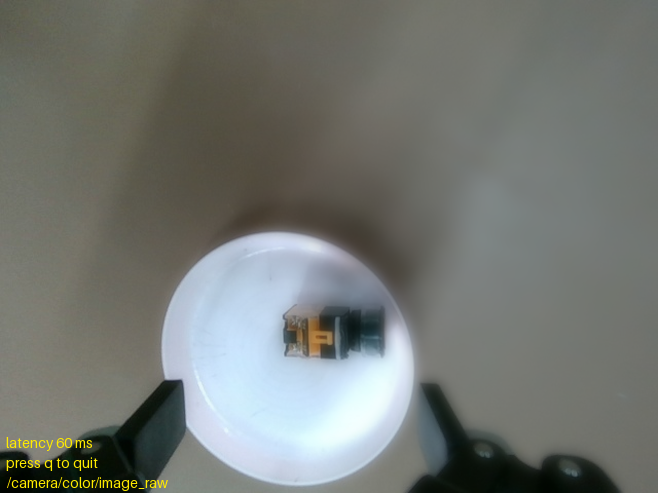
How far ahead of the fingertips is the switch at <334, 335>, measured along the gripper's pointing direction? 94 millimeters
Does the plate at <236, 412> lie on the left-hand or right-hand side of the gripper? Left
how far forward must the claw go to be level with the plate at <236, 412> 140 millimeters
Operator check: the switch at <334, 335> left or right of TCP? Right
